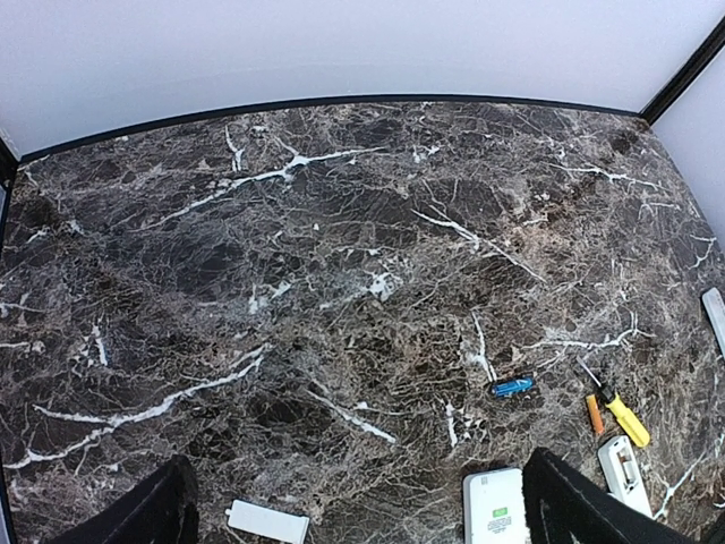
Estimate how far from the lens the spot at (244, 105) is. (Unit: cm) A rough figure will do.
44 centimetres
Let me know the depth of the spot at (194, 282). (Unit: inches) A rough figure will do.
13 inches
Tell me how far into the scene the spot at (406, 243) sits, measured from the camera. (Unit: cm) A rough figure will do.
39 centimetres
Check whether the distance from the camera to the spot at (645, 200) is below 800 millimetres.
yes
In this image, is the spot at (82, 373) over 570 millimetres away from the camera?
no
